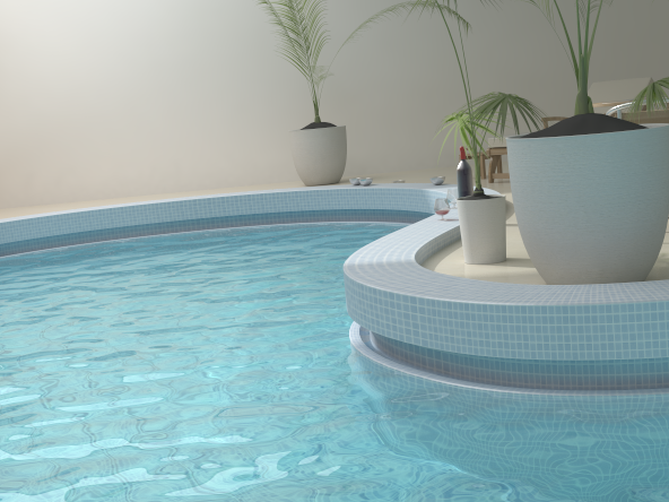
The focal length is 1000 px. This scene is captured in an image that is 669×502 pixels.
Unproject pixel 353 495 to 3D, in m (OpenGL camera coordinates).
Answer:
(0.05, -0.69, -2.86)

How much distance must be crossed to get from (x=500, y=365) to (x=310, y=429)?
31.7 inches

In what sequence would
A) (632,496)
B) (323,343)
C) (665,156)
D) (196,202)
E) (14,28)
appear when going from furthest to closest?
(14,28)
(196,202)
(323,343)
(665,156)
(632,496)

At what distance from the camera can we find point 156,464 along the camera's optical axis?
3.27m

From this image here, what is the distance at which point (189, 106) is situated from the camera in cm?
1231

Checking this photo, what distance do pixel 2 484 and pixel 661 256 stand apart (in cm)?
315

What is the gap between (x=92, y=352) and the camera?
5013mm

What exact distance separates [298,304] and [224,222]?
4.58 m

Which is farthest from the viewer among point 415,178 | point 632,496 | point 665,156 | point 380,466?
point 415,178

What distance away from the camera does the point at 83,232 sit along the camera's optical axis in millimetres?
9974

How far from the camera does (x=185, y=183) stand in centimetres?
1244

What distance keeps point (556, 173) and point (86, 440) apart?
2.05 metres

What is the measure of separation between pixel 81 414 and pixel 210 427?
63cm

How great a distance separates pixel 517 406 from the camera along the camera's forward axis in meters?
3.55

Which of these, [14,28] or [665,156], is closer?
[665,156]

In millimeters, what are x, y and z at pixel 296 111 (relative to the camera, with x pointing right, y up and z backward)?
(-470, 1726, -12355)

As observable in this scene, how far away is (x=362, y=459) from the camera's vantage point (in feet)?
10.3

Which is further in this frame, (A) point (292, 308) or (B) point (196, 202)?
(B) point (196, 202)

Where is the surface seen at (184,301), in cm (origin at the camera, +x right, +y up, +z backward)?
(-93, -31, -622)

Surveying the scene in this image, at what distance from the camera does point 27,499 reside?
3051 millimetres

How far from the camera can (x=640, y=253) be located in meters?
4.02

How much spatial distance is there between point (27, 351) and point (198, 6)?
7802 mm

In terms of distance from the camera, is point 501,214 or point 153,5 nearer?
point 501,214
